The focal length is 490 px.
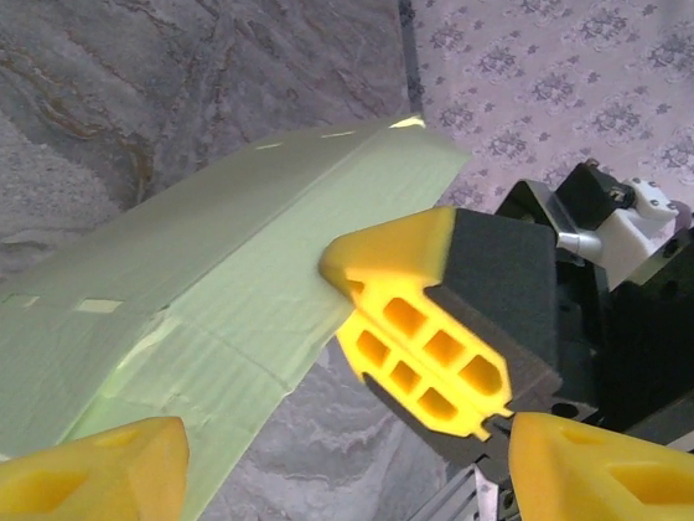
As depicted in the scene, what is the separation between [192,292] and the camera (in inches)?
4.75

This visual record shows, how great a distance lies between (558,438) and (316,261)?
0.084 metres

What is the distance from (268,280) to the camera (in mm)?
131

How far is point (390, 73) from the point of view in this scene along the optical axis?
604mm

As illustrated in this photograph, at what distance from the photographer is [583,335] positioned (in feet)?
0.438

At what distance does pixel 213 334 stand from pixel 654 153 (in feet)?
1.968

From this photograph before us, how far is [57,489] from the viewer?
71mm

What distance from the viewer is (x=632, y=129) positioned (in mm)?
568

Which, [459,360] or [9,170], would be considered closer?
[459,360]

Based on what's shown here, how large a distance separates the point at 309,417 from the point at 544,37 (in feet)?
1.796

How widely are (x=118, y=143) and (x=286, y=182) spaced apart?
0.176m

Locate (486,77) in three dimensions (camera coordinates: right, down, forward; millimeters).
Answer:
(191, -251, 666)

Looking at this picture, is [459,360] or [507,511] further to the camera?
[507,511]

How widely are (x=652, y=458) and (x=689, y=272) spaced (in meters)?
0.066

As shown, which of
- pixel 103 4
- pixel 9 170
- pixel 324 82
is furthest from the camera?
pixel 324 82

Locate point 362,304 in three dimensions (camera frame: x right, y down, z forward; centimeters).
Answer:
(0.4, 1.2, 13.5)

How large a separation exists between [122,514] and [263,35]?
420 mm

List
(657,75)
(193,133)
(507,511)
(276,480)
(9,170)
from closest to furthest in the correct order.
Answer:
(507,511), (9,170), (193,133), (276,480), (657,75)

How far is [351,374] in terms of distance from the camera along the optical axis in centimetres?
47.0

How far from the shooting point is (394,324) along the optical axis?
0.132 meters

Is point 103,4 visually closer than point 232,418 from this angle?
No

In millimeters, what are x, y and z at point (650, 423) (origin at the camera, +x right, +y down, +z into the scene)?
(64, 34, 103)

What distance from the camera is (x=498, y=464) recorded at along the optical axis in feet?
0.429
